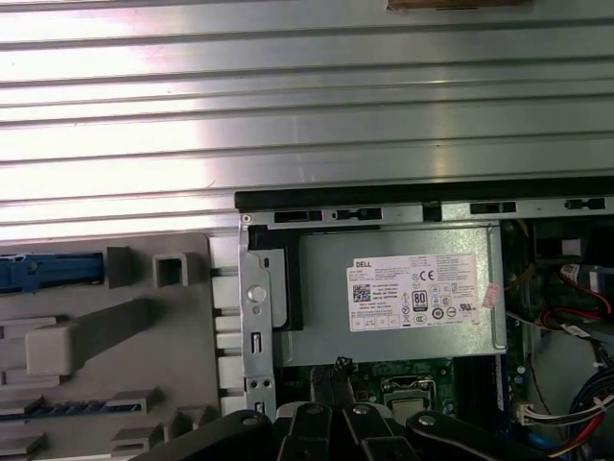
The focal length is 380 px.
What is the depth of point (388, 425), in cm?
10.7
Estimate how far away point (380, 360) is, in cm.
22.1
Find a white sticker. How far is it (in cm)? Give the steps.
Location: (425, 290)
Edges: (349, 295), (476, 288)
Apparent size = √((476 − 349)² + (295 − 288)²) = 127 px
Physical size ≈ 7.6 cm
Distance = focal length × physical size ÷ apparent size = 380 × 7.6 ÷ 127 = 22.7 cm
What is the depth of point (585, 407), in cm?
31.7
